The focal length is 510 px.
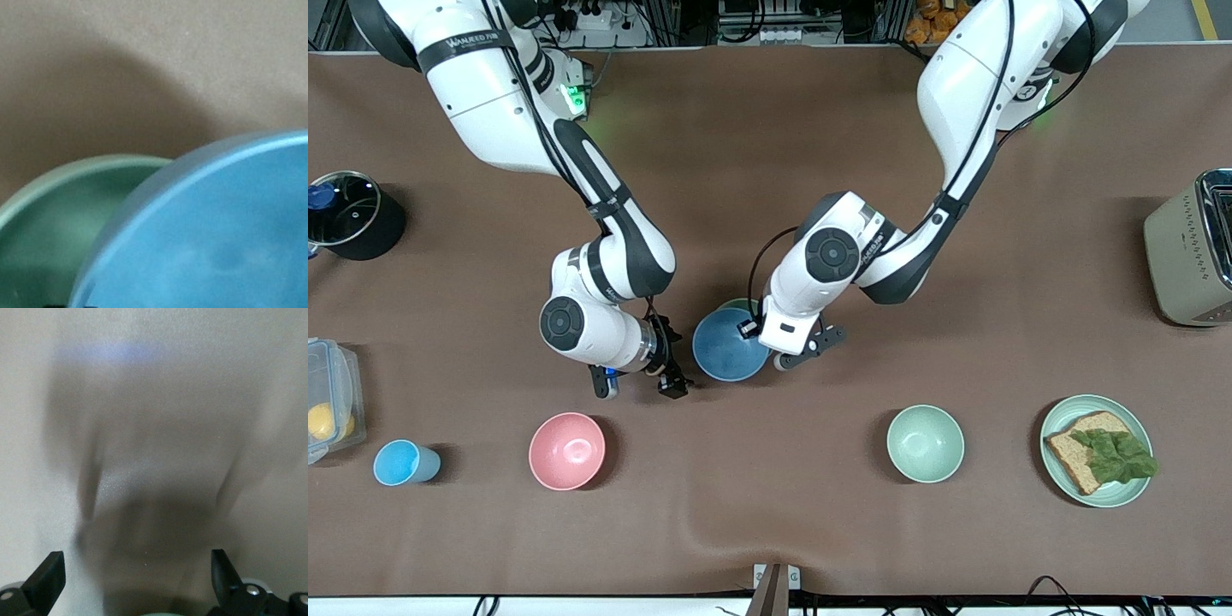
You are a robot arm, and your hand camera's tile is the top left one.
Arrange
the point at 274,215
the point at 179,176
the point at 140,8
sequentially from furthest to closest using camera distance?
the point at 140,8 → the point at 274,215 → the point at 179,176

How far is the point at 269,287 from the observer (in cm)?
20.0

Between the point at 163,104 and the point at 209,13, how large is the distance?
0.04 m

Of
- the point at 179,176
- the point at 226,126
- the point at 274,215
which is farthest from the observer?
the point at 226,126

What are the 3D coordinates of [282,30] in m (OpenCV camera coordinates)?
(0.057, -0.056, 0.238)

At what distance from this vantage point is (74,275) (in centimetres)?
23.1

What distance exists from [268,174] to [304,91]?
3.61 inches

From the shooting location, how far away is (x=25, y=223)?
0.21 meters

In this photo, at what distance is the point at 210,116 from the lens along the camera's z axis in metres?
0.24

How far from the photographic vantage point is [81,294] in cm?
13.1

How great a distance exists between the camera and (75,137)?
0.22 m

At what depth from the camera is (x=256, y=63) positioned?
0.24 m

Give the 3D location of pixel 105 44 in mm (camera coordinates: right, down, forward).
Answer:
(-21, -46, 213)

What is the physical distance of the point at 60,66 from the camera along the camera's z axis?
8.27 inches

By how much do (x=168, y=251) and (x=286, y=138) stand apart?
74mm

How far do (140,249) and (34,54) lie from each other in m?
0.09

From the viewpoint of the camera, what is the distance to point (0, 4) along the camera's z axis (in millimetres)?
195

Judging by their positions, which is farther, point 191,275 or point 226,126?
point 226,126

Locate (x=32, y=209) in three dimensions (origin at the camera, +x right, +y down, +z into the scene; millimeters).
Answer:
(-51, 23, 209)

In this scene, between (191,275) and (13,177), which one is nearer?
(191,275)

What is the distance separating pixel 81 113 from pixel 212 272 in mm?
85

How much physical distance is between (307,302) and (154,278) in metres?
0.06

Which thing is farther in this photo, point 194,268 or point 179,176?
point 194,268
